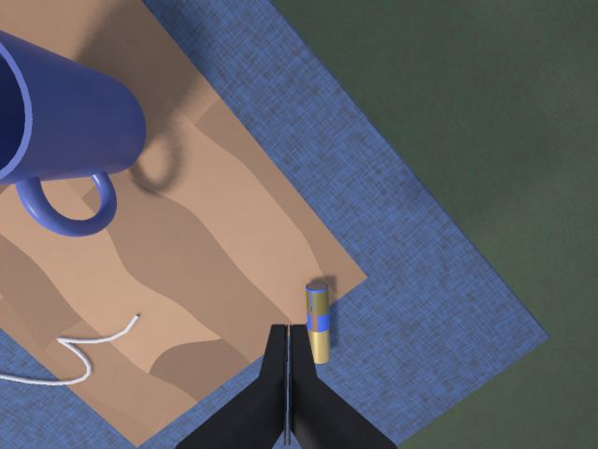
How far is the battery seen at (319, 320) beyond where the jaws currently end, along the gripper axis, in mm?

Approximately 113 mm.

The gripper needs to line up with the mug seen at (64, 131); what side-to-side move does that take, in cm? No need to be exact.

Roughly 11 cm to the left.

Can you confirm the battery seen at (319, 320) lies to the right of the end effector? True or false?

True.

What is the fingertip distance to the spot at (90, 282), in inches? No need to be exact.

Something like 9 in.

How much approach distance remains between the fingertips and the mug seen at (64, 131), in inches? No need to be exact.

I'd say 2 in.

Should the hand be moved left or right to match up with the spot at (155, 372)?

The answer is left.

